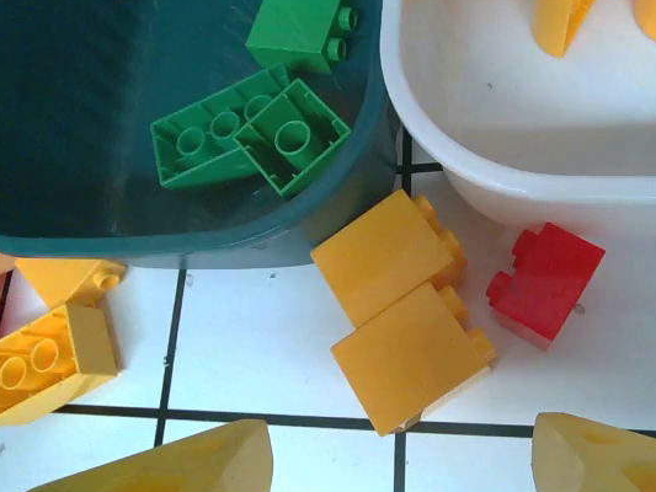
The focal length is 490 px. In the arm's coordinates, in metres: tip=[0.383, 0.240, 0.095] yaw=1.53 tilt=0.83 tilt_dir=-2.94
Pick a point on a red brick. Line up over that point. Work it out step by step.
Red brick: pixel (545, 284)
Spot straight below the gripper: (457, 439)
Gap right in the picture ≈ 0.033 m
Gap up in the picture ≈ 0.043 m
Picture right, in the arm's axes = (cos(yaw), sin(yaw)) = (cos(1.53), sin(1.53)) = (0.041, 0.999)
Picture up, in the arm's axes = (-sin(yaw), cos(yaw)) = (-0.999, 0.041)
Move = gap right × picture right + gap up × picture up = 0.033 × (0.041, 0.999) + 0.043 × (-0.999, 0.041) = (-0.042, 0.035) m
New position = tip + move = (0.383, 0.240) + (-0.042, 0.035) = (0.341, 0.275) m
Distance to move = √((-0.042)² + 0.035²) = 0.055 m
Already lined up (within 0.02 m)? 0.055 ≥ 0.02, so no
